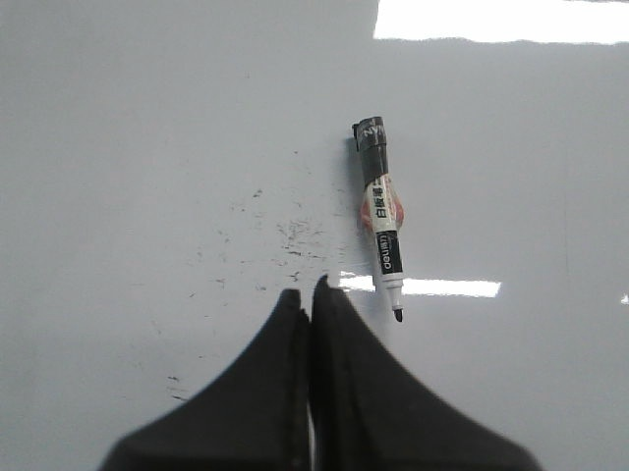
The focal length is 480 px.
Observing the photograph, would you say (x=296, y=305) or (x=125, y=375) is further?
(x=125, y=375)

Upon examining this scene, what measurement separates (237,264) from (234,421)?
27.4cm

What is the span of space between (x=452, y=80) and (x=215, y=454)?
0.35 meters

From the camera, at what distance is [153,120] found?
0.35 meters

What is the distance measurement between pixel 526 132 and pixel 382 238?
140mm

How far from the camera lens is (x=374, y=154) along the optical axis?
1.059 ft

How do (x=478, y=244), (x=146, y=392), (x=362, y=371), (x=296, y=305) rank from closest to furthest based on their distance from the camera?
(x=362, y=371) < (x=296, y=305) < (x=146, y=392) < (x=478, y=244)

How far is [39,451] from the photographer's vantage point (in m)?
0.31

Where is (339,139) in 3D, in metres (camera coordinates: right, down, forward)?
(0.018, -0.054, 0.352)

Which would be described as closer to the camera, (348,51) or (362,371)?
(362,371)

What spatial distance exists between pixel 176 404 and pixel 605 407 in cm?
28.3

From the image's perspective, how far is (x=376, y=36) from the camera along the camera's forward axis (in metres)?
0.37

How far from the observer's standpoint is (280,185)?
0.34 metres

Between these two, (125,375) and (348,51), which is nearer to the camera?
(125,375)

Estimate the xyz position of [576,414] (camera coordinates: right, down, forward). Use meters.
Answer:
(0.172, 0.133, 0.320)

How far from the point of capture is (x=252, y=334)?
0.33m

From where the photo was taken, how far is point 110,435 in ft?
1.02

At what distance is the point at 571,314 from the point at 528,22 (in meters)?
0.22

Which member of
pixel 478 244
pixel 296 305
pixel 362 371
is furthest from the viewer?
pixel 478 244

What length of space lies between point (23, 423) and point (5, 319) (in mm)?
68

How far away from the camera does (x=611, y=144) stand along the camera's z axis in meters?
0.35

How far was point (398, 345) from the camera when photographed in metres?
0.33

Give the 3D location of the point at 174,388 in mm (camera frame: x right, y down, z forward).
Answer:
(-92, 114, 318)
